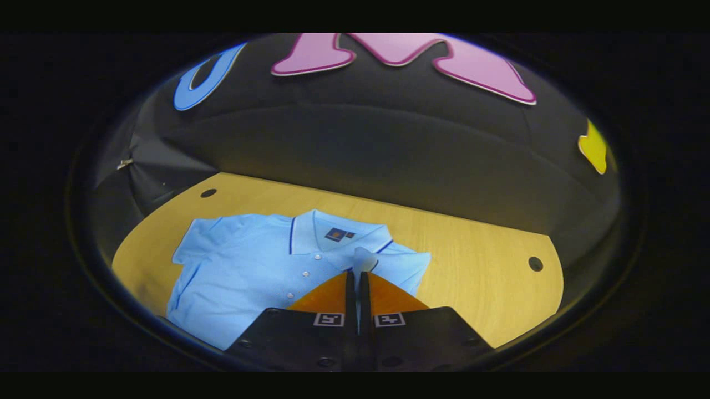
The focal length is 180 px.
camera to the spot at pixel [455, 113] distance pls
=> 0.193 m
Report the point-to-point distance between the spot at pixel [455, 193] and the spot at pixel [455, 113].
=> 0.180 m
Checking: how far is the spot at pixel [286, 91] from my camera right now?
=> 0.233 m
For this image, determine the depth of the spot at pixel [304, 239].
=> 0.268 m
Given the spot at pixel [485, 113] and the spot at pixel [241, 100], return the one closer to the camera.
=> the spot at pixel [485, 113]
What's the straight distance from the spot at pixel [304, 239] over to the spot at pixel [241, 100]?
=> 0.362 m
